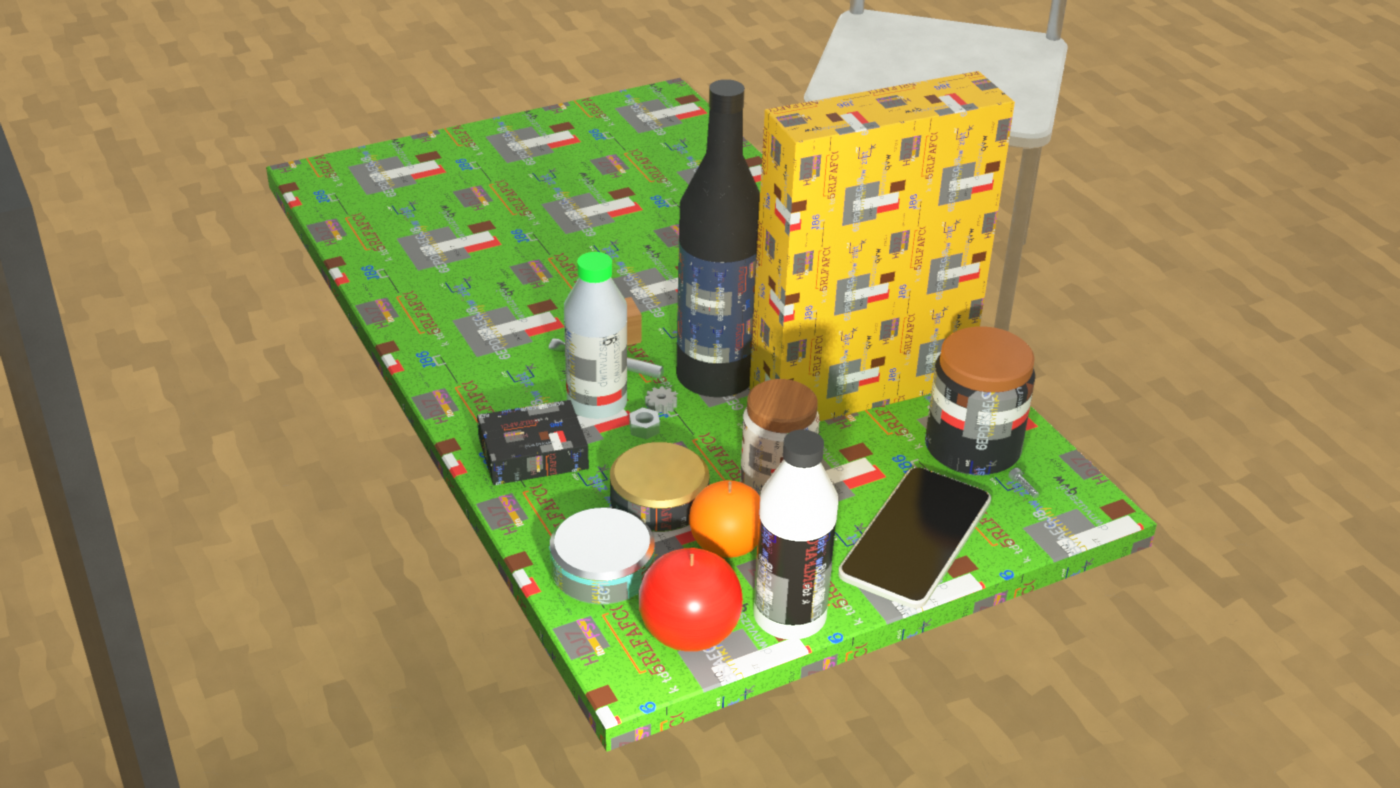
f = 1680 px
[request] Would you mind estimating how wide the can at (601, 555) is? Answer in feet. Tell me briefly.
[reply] The real-world width of the can at (601, 555) is close to 0.3 ft.
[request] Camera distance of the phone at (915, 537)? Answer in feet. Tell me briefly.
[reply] From the viewpoint of this photo, the phone at (915, 537) is 4.6 ft away.
